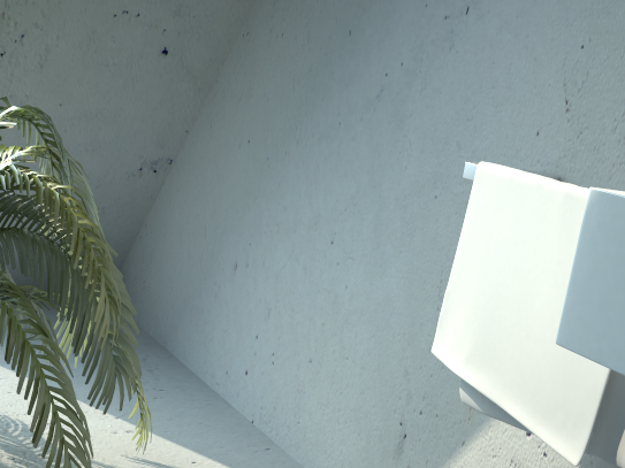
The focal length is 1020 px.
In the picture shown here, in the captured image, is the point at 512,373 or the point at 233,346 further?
the point at 233,346

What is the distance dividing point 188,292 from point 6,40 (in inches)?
36.5

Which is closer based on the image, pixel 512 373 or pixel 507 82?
pixel 512 373

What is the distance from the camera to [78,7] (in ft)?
9.28

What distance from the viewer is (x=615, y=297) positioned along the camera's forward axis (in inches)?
47.0

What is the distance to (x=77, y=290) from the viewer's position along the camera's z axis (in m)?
1.93

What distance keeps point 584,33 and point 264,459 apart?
1339mm

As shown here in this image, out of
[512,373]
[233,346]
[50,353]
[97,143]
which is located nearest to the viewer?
[512,373]

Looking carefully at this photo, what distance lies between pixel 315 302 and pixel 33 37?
3.60 feet

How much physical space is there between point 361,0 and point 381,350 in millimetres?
852

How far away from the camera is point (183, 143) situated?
3350mm

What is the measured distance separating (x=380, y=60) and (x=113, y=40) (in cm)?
93

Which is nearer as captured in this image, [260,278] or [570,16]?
[570,16]

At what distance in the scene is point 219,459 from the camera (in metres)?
2.52

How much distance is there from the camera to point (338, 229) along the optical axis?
8.19 feet

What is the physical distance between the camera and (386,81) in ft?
7.76

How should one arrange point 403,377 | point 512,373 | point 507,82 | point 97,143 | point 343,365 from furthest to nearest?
point 97,143 → point 343,365 → point 403,377 → point 507,82 → point 512,373

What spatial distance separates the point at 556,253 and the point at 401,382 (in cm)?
76

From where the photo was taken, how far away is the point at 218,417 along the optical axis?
9.21 ft

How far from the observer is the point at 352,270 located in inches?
95.7

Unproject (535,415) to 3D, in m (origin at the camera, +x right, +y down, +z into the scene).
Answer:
(0.35, 0.28, 1.58)

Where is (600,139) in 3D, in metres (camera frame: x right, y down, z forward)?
(0.51, -0.17, 1.77)

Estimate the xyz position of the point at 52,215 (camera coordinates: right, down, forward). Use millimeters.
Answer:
(-484, -34, 1940)
